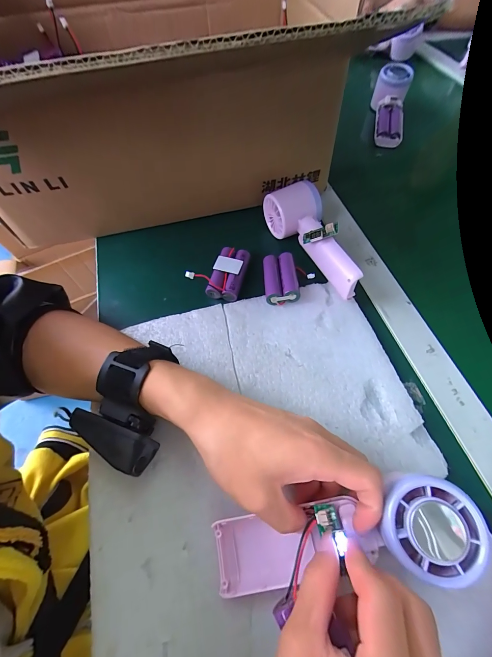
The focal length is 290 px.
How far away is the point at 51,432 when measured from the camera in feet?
1.332

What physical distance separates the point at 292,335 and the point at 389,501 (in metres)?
0.157

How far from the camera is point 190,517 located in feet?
0.722

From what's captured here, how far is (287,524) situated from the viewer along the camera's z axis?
187mm

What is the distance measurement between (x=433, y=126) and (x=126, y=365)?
1.196m

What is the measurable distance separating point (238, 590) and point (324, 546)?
0.067 meters

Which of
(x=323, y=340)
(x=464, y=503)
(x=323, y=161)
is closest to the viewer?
(x=464, y=503)

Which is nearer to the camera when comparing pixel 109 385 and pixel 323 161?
pixel 109 385

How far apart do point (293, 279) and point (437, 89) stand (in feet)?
3.153

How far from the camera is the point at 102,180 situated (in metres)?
0.354

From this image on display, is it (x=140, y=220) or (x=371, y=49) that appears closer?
(x=140, y=220)

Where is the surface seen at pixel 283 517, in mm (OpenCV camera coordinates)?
(24, 120, 185)

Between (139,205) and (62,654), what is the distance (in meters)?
0.476

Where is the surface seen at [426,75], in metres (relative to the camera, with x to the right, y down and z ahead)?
(0.503, -0.706, 0.810)

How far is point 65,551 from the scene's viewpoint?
30.5 cm

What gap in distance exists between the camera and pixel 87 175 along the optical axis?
0.347 metres

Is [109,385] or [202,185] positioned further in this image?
[202,185]

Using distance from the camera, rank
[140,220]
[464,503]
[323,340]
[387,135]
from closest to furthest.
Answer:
1. [464,503]
2. [323,340]
3. [140,220]
4. [387,135]

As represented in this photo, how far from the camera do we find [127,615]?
0.192 metres

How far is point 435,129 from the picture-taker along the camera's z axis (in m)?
0.937

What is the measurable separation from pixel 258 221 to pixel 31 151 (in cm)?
26.5

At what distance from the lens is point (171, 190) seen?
37.8cm

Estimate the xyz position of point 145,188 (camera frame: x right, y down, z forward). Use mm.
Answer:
(-129, -179, 372)
